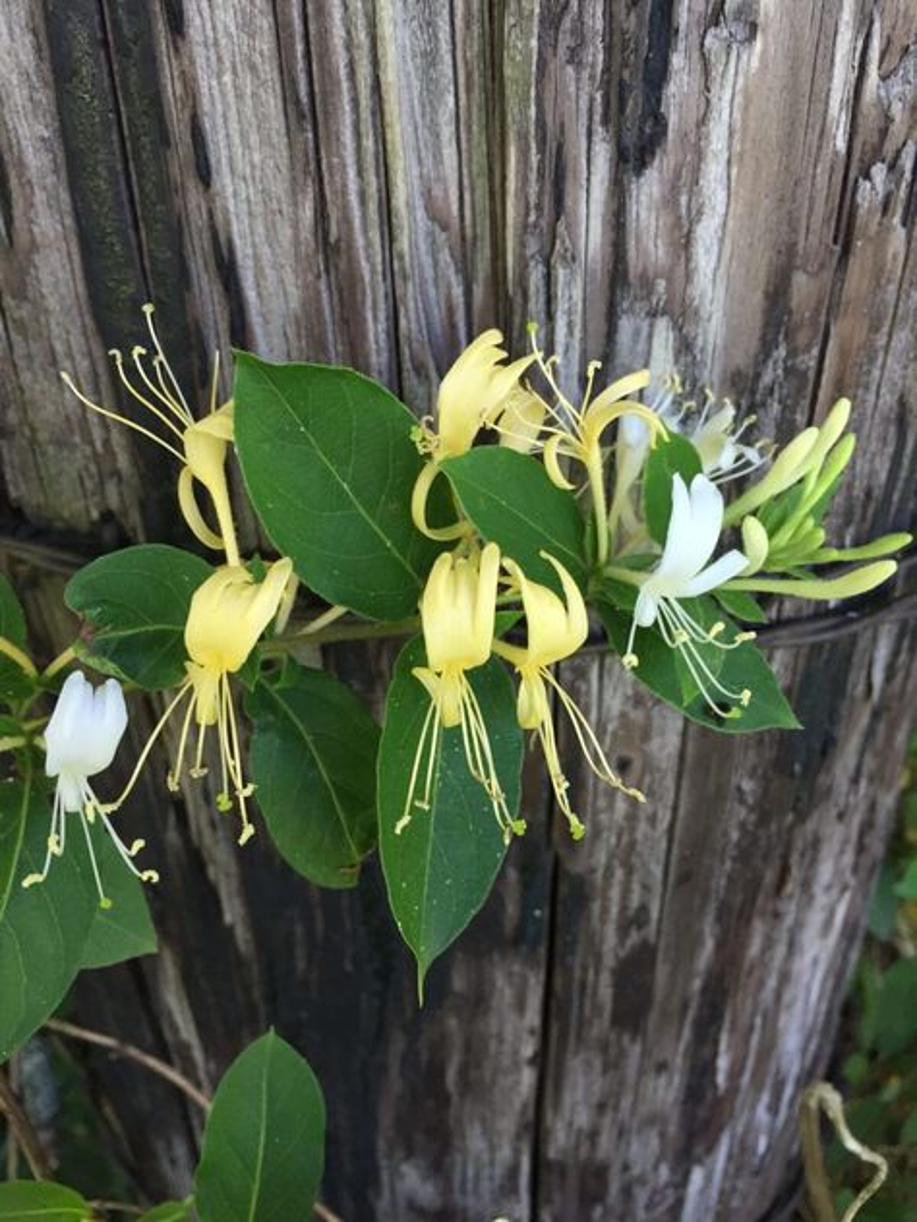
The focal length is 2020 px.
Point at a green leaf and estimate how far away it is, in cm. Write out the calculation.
Pixel: (453, 818)
Edge pixels: (418, 640), (422, 977)
Apparent size = √((422 - 418)² + (977 - 640)²) = 337 px
Real size ≈ 4.3 cm
Distance = focal length · real size / apparent size = 2020 · 4.3 / 337 = 25.8 cm
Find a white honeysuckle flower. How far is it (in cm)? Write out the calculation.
Pixel: (689, 582)
Edge pixels: (695, 476), (710, 706)
Apparent size = √((710 - 695)² + (706 - 476)²) = 230 px
Real size ≈ 2.8 cm
Distance = focal length · real size / apparent size = 2020 · 2.8 / 230 = 24.6 cm
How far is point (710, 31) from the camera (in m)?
0.256
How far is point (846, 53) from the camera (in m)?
0.262
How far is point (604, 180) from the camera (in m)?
0.266
